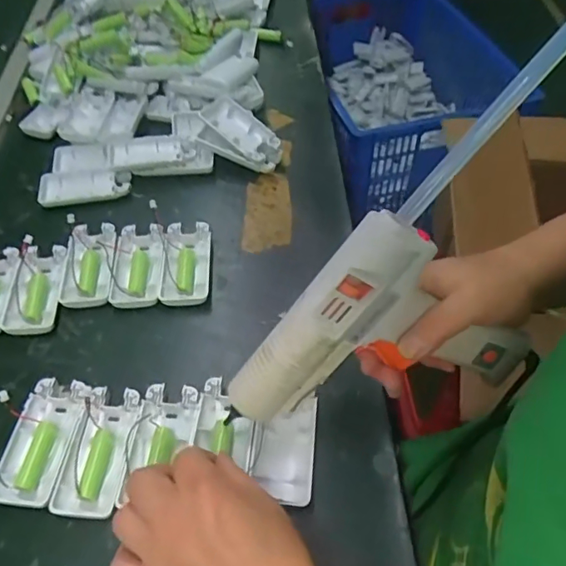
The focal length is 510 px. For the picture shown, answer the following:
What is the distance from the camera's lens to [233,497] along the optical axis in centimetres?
30.3

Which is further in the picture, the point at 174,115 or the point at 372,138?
the point at 372,138

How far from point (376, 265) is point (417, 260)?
0.026 meters

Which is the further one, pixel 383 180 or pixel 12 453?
pixel 383 180

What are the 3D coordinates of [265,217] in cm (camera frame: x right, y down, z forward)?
(-1.8, -7.0, 54.7)

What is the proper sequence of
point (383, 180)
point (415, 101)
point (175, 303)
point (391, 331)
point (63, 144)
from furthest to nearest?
point (415, 101) > point (383, 180) > point (63, 144) > point (175, 303) > point (391, 331)

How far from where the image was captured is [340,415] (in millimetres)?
404

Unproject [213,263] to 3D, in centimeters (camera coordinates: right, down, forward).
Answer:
(-6.9, -1.9, 50.8)

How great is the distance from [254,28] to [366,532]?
72.2 centimetres

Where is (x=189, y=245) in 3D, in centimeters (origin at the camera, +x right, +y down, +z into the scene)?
(-9.5, -3.9, 52.2)

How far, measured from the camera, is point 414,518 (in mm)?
477

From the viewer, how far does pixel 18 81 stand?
692 millimetres

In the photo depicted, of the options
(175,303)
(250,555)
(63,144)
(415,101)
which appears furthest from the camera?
(415,101)

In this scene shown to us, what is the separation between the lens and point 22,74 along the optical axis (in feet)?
2.299

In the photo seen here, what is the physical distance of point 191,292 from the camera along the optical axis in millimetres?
476

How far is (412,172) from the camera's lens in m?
1.367

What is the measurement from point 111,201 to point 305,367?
1.081ft

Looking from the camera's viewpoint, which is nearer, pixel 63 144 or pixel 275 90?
pixel 63 144

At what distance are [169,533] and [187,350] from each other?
182 mm

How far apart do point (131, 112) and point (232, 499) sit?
51.0 centimetres

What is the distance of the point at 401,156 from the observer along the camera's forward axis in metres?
1.284

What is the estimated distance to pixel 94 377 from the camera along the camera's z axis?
435 millimetres

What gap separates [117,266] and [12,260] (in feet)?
0.362
